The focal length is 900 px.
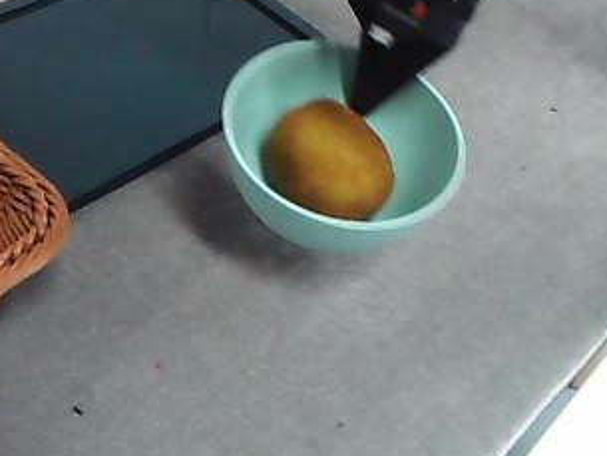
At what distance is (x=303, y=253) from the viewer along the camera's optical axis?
500 millimetres

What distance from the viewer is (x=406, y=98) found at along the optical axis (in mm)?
497

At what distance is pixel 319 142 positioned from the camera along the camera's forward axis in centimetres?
46.8

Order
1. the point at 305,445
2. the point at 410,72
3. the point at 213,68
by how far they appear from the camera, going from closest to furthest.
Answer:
the point at 305,445 < the point at 410,72 < the point at 213,68

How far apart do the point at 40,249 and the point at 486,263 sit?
0.253m

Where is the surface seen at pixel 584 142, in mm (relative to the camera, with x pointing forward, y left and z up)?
(612, -192, 59)

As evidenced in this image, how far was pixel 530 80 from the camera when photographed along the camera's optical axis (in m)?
0.649

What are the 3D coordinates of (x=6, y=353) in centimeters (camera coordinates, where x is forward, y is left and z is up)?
(42.9, 13.8, -5.9)

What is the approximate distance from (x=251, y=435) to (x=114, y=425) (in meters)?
0.062

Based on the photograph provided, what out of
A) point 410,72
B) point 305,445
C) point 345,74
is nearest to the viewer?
point 305,445

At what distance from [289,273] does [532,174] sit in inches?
7.49

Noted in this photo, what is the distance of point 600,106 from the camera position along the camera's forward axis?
64.3 cm

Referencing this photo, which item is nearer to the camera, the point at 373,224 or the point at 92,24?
the point at 373,224

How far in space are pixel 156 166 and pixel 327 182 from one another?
11.6cm

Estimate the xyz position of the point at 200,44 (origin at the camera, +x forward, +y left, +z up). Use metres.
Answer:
(0.606, 0.068, 0.121)

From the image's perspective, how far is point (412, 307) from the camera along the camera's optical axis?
1.600 ft

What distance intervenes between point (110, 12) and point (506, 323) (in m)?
0.332

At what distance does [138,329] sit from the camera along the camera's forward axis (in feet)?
1.474

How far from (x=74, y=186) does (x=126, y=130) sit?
0.183 ft

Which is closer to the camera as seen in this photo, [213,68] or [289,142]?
[289,142]

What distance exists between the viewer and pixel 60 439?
404 millimetres

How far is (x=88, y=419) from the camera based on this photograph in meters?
0.413
